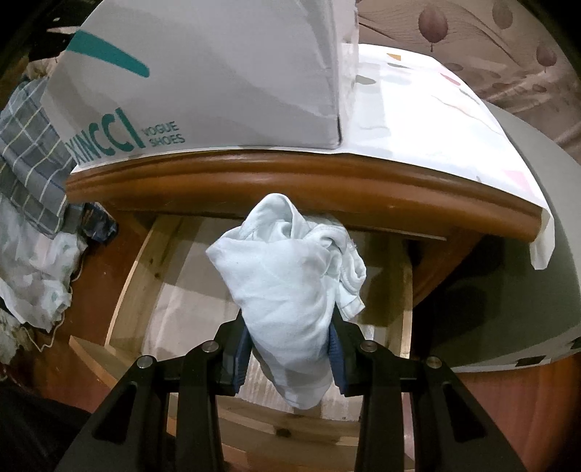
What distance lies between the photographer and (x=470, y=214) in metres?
0.08

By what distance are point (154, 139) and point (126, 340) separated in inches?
11.43

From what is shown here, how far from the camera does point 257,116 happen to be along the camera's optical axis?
84 millimetres

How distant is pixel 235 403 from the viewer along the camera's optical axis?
20.1 centimetres

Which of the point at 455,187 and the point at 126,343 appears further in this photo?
the point at 126,343

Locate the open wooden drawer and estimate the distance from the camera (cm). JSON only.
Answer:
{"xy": [134, 275], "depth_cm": 26.5}

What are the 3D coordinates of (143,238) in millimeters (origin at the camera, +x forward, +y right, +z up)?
(302, -232, 13)

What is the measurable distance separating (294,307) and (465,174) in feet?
0.32

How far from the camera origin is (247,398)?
0.23 meters

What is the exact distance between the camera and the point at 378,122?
101mm

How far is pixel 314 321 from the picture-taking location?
0.301 feet

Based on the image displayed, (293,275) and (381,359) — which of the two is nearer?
(381,359)

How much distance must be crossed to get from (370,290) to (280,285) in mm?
221

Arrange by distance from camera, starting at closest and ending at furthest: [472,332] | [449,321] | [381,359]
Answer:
[381,359]
[472,332]
[449,321]

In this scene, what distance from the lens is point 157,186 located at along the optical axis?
0.405 feet

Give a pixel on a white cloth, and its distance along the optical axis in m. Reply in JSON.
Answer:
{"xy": [435, 108], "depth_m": 0.112}

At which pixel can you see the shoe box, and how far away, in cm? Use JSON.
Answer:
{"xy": [217, 73], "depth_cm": 6.8}

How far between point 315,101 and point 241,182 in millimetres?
54

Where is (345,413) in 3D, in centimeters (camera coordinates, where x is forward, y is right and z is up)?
(20.0, 6.5, -19.3)

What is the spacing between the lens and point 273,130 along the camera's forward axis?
8.9 cm
